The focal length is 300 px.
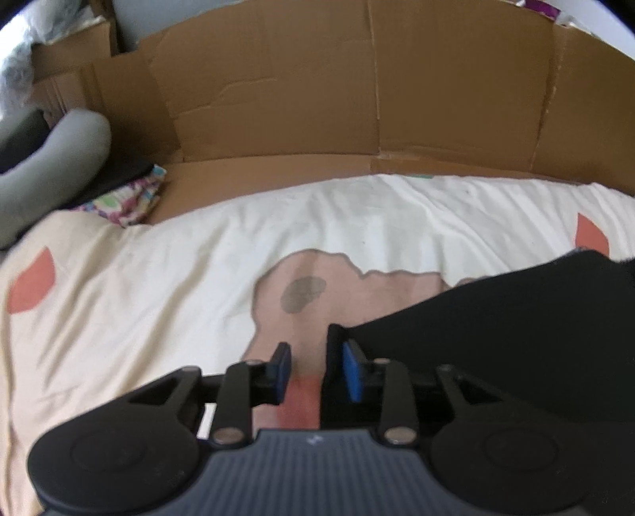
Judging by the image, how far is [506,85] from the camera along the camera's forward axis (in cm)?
22.0

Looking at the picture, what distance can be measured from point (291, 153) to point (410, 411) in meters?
0.373

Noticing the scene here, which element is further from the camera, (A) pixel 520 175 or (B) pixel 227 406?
(A) pixel 520 175

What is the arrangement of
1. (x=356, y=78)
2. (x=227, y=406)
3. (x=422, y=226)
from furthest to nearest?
(x=356, y=78) > (x=422, y=226) > (x=227, y=406)

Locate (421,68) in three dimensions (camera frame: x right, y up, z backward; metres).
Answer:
(0.115, 0.231, -0.244)

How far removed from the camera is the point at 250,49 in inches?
10.27

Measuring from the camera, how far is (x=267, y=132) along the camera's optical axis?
35.5cm

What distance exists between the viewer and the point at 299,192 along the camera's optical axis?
263 mm

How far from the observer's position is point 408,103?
11.13 inches

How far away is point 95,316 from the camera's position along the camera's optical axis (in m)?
0.200

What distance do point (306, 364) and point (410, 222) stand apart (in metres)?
0.144

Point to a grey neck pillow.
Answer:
(48,167)

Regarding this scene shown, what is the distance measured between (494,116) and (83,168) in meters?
0.498

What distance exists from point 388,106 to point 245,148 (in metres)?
0.205

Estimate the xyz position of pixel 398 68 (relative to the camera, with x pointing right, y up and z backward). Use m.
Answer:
(0.090, 0.233, -0.252)

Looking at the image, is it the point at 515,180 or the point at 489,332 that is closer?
the point at 489,332

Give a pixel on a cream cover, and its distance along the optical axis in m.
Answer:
[167,302], 0.199 m

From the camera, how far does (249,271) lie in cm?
21.3

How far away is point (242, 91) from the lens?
310mm
